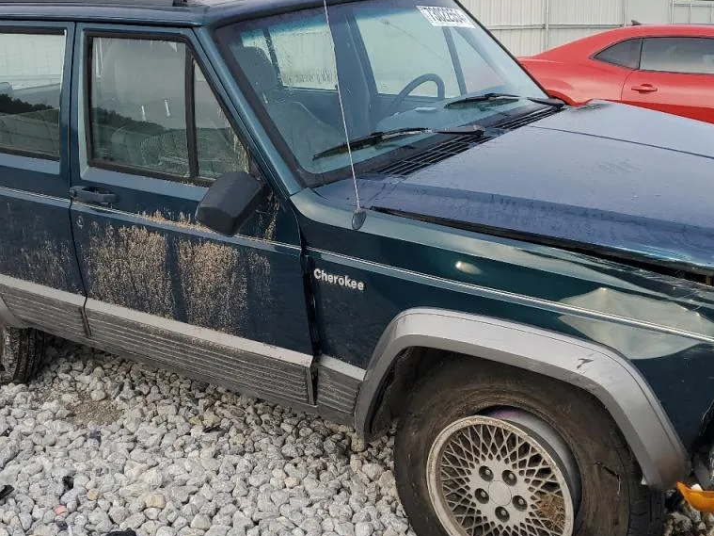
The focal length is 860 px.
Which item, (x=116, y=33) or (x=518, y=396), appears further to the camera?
(x=116, y=33)

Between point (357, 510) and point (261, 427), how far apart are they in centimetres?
81

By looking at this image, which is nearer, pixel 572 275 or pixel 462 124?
pixel 572 275

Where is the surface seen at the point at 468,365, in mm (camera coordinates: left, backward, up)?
(-364, -2841, -317)

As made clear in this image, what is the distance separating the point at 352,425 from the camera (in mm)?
3084

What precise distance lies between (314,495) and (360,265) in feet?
3.83

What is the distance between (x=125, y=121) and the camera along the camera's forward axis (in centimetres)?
350

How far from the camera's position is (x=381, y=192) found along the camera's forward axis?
114 inches

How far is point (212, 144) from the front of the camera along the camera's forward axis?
3174 millimetres

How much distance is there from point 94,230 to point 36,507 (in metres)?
1.15

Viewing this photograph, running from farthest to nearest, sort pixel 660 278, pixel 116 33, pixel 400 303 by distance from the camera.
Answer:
pixel 116 33, pixel 400 303, pixel 660 278

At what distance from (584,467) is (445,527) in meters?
0.62

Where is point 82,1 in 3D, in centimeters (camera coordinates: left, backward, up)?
(117, -367, 114)

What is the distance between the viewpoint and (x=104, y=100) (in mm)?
3543

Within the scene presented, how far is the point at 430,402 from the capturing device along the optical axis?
2.93 metres

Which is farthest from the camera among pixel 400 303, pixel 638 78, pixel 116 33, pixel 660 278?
pixel 638 78

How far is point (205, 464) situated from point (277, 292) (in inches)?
42.6

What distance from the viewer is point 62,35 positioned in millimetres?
3621

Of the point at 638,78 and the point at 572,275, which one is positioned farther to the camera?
the point at 638,78

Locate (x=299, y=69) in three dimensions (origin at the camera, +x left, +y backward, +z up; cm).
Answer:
(22, -328, 76)

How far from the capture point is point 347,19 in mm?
3530

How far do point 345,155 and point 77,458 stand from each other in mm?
1913

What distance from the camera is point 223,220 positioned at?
9.19ft
